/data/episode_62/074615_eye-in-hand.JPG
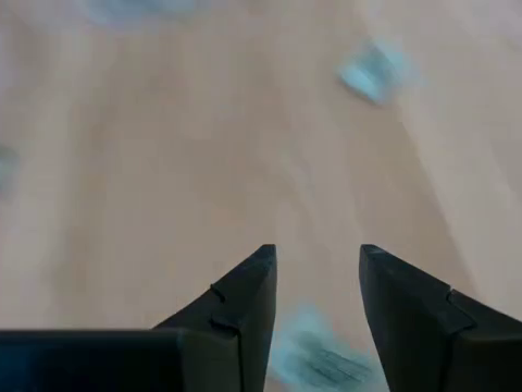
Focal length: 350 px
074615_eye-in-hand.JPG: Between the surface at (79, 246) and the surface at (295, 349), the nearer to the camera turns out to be the surface at (295, 349).
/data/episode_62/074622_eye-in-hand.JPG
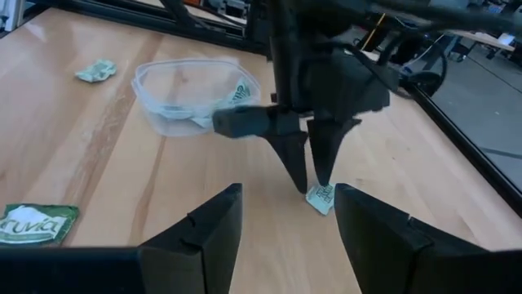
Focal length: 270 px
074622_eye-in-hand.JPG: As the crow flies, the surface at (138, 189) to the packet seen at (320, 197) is 0.186m.
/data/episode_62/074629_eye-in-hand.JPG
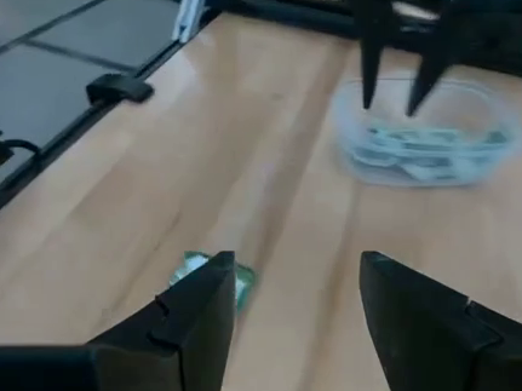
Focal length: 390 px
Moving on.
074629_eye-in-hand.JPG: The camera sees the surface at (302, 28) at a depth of 0.519m.
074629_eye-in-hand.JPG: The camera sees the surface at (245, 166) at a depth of 0.316m.
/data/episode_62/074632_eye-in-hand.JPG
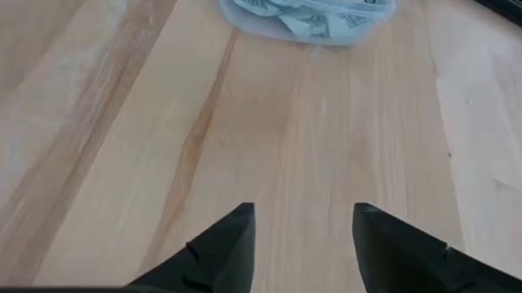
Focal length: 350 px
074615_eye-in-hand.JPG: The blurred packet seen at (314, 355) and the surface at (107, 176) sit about 0.140m from each other.
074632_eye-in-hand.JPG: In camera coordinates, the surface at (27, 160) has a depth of 0.158m.
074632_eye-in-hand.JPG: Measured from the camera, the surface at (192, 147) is 0.192m away.
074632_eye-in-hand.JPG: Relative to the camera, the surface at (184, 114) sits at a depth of 0.201m.
